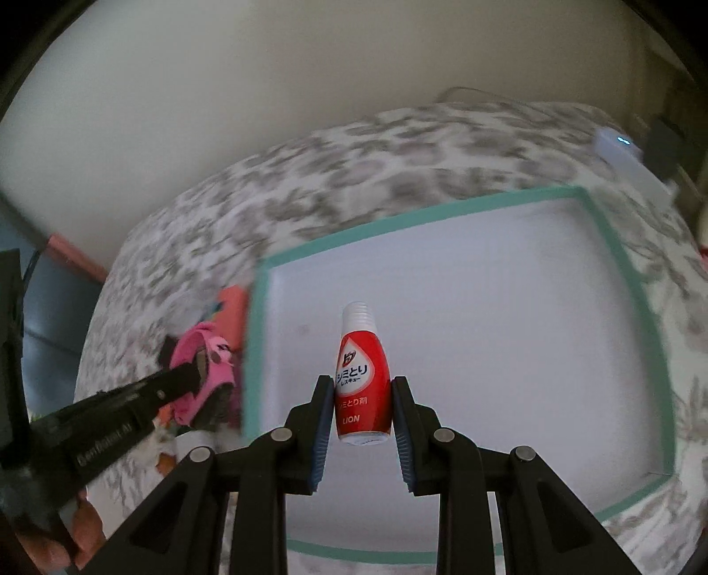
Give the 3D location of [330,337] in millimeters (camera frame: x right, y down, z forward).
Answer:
(-22, 19, 208)

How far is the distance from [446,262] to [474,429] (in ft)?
0.395

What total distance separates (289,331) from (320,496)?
13.5 centimetres

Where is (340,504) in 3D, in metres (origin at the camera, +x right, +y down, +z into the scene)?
(-0.012, 0.132, 0.153)

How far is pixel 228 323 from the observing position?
23.6cm

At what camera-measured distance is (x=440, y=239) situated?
20.5 centimetres

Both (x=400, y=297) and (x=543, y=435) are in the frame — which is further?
(x=400, y=297)

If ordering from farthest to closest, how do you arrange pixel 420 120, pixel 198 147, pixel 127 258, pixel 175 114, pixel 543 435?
pixel 127 258
pixel 198 147
pixel 175 114
pixel 420 120
pixel 543 435

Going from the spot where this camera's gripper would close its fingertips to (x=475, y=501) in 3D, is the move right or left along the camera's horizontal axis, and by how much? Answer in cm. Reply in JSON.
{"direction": "right", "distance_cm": 2.7}

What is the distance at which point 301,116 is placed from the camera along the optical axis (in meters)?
0.379

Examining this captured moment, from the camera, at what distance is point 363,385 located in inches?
4.36

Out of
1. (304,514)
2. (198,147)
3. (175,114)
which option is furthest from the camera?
(198,147)

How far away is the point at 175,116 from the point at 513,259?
2.076 ft

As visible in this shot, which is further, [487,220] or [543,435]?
[487,220]

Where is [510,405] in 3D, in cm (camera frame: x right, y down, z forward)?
(9.4, 5.8, 14.3)

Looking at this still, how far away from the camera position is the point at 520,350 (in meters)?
0.153

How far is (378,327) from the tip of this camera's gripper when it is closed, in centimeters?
7.3

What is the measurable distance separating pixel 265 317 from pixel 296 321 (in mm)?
27

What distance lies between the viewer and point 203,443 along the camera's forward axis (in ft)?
0.636

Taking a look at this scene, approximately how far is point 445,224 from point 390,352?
108 mm

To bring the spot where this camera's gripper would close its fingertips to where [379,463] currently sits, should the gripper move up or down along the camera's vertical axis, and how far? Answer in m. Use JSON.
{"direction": "down", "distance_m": 0.062}

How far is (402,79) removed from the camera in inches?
11.84

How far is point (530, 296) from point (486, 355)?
0.055m

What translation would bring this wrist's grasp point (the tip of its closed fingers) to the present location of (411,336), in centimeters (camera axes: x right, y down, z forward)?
(3.5, -2.0, 5.6)

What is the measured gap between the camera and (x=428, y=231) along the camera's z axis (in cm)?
20.3

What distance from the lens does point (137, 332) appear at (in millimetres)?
348

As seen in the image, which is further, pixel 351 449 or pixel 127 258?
pixel 127 258
